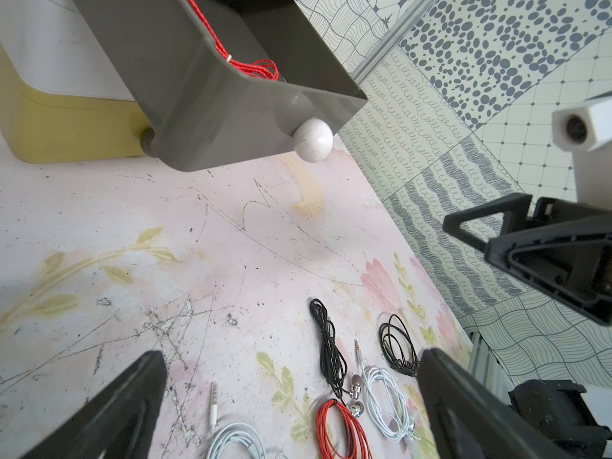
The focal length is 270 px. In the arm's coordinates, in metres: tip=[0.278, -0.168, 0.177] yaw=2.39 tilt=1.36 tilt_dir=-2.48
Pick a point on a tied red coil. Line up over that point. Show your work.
Tied red coil: at (354, 433)
Where the gripper would land: (152, 446)
Offset right in the image ≈ 0.196 m
Offset up in the image ≈ 0.029 m
Image right, in the arm's axes = (cos(yaw), sin(yaw)) = (cos(2.39), sin(2.39)) = (-0.731, 0.683)
Image up, in the arm's axes = (-sin(yaw), cos(yaw)) = (-0.683, -0.731)
Move = offset right × image right + offset up × image up = 0.196 × (-0.731, 0.683) + 0.029 × (-0.683, -0.731) = (-0.163, 0.113) m
Target = tip + move = (0.278, -0.168) + (-0.163, 0.113) = (0.115, -0.055) m
Distance to move = √((-0.163)² + 0.113²) = 0.198 m
Lined up already (within 0.02 m)? 0.198 ≥ 0.02, so no
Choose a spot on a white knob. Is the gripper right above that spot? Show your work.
White knob: at (312, 136)
Where the gripper would land: (152, 446)
Offset right in the image ≈ 0.001 m
Offset up in the image ≈ 0.129 m
Image right, in the arm's axes = (cos(yaw), sin(yaw)) = (cos(2.39), sin(2.39)) = (-0.731, 0.683)
Image up, in the arm's axes = (-sin(yaw), cos(yaw)) = (-0.683, -0.731)
Move = offset right × image right + offset up × image up = 0.001 × (-0.731, 0.683) + 0.129 × (-0.683, -0.731) = (-0.089, -0.094) m
Target = tip + move = (0.278, -0.168) + (-0.089, -0.094) = (0.189, -0.262) m
Distance to move = √((-0.089)² + (-0.094)²) = 0.129 m
Lined up (within 0.02 m)? 0.129 ≥ 0.02, so no
